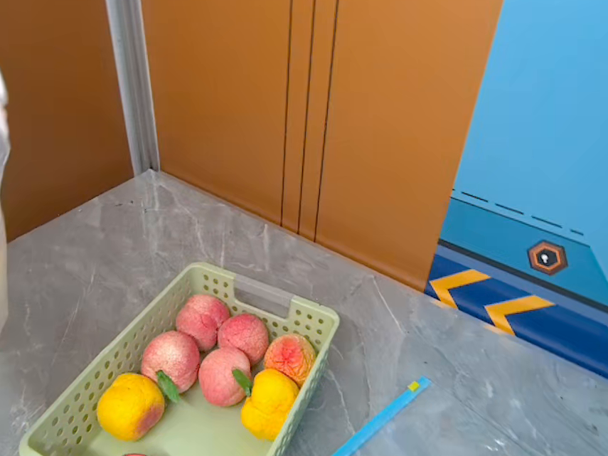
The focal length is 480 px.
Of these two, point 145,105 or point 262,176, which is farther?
point 145,105

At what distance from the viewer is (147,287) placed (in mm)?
692

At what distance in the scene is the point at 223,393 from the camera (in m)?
0.506

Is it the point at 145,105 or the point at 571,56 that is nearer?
the point at 571,56

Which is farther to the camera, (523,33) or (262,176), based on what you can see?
(262,176)

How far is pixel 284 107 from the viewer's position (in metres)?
0.767

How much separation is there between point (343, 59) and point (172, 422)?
0.490m

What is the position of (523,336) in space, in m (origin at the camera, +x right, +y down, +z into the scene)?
(0.309, 0.145, 0.701)

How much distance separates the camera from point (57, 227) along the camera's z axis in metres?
0.794

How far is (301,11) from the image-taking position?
26.82 inches

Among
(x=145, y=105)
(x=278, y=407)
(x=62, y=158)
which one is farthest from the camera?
(x=145, y=105)

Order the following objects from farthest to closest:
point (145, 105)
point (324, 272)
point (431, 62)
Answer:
point (145, 105) > point (324, 272) > point (431, 62)

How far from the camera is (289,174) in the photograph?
2.685 ft

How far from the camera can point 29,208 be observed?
2.657 ft

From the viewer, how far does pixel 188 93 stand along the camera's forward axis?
0.870m

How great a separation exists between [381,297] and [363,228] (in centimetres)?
11.5

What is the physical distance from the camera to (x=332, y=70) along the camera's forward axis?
692 millimetres

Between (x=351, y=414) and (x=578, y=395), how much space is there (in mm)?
284

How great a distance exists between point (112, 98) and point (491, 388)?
784mm

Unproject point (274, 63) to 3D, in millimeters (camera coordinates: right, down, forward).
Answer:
(-49, -231, 741)

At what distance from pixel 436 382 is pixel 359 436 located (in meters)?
0.132

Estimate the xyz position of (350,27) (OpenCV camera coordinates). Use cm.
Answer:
(5.8, -24.5, 65.4)

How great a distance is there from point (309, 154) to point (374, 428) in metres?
0.408
